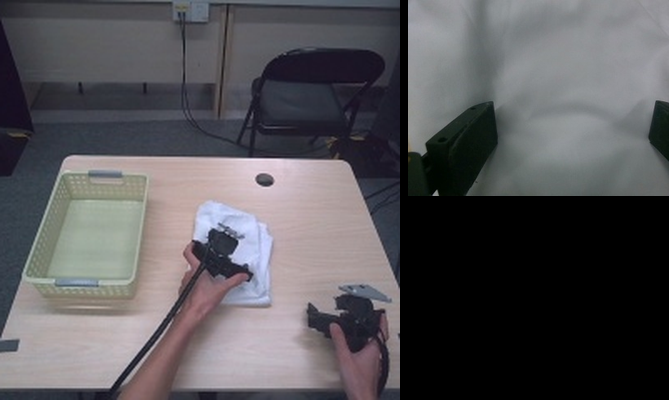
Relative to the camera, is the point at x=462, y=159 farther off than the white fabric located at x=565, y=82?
no
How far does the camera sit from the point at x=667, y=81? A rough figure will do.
9 centimeters
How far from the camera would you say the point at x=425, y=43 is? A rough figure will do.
10 centimeters
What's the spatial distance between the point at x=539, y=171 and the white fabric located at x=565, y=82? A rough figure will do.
5 centimeters
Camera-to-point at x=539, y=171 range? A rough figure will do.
9 centimeters
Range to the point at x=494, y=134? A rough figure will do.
9 centimeters
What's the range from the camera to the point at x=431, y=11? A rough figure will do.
11 centimeters
